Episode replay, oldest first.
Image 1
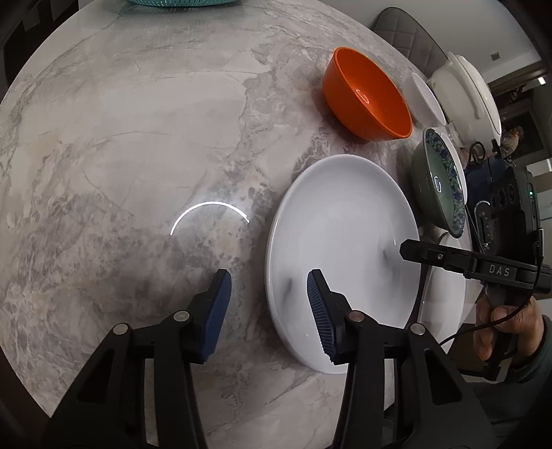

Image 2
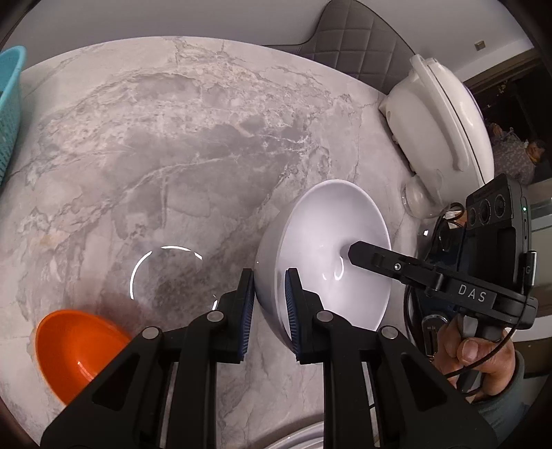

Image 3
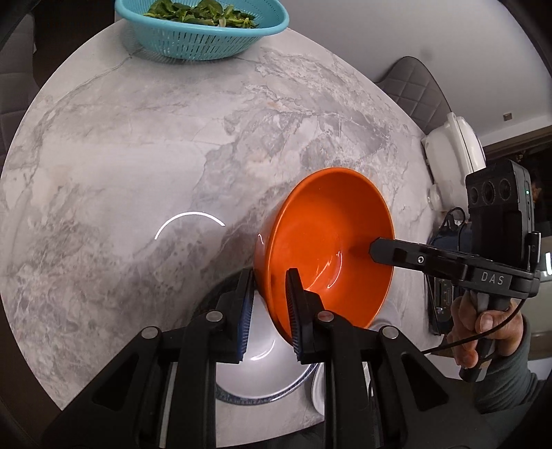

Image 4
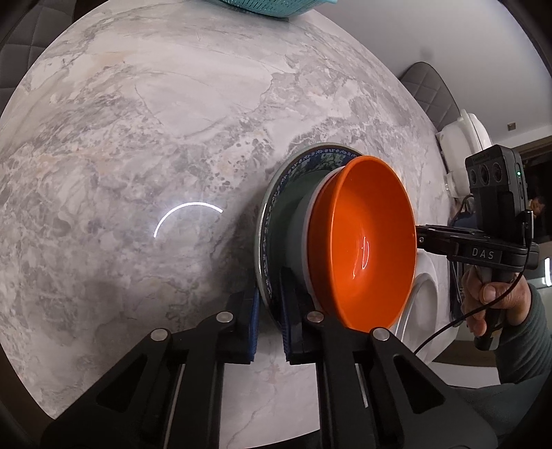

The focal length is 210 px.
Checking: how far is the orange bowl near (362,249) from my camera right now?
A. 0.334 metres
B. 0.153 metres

B.

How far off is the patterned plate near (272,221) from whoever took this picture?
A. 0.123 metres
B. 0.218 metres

A.

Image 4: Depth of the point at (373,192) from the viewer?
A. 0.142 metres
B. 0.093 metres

A.

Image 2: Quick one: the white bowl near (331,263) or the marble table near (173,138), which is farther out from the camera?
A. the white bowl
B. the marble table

B.

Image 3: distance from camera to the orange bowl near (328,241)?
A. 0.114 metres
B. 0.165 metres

B.

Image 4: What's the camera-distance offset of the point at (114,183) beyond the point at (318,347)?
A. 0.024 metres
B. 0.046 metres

B.

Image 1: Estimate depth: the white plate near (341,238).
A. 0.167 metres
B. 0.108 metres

A.

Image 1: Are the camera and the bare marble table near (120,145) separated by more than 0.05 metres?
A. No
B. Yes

B.

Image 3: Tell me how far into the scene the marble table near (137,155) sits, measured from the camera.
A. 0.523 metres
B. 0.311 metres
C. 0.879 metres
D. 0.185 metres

D.

